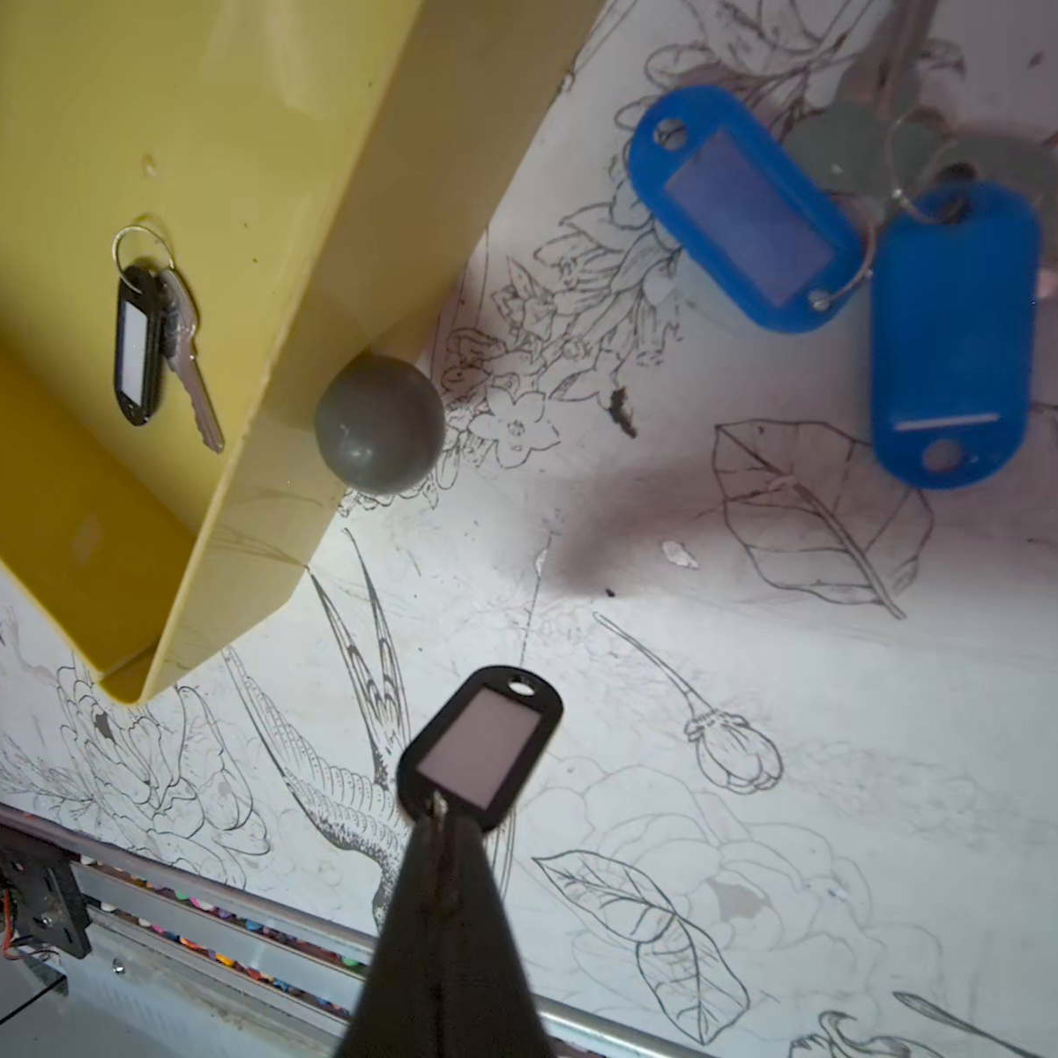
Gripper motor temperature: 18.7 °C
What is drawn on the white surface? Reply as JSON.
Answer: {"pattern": "line drawings", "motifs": ["flowers", "leaves", "bird"]}
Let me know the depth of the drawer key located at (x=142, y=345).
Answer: 19.1 centimeters
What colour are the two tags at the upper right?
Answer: Blue
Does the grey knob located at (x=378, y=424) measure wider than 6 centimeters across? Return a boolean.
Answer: False
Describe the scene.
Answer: A dark gripper holds a tag over a pale surface covered in line drawings. A yellow container with a key and tag inside is at the upper left, with a grey ball-like object by its side. Two more tags hang at the upper right, and metal rails run along the lower left.
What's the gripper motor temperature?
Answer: 18.7 °C
